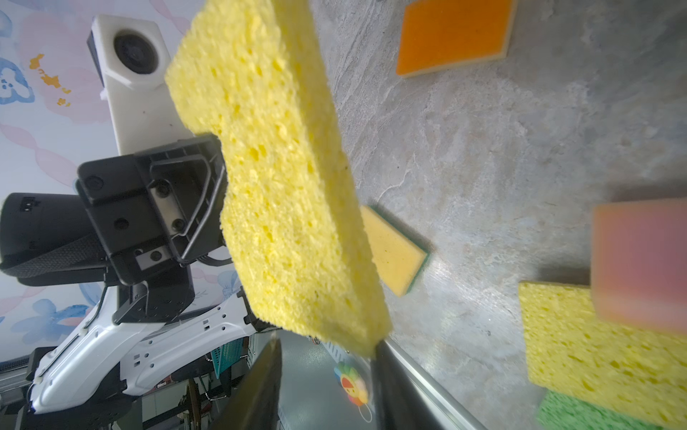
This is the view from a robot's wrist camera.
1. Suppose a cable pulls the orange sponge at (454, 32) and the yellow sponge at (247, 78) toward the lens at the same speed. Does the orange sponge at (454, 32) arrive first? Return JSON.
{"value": "no"}
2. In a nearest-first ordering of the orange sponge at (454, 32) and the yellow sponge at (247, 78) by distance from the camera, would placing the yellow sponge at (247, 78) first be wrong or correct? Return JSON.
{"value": "correct"}
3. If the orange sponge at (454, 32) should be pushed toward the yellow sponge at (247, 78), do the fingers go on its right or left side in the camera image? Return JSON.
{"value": "right"}
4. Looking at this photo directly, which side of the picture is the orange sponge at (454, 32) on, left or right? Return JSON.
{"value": "right"}
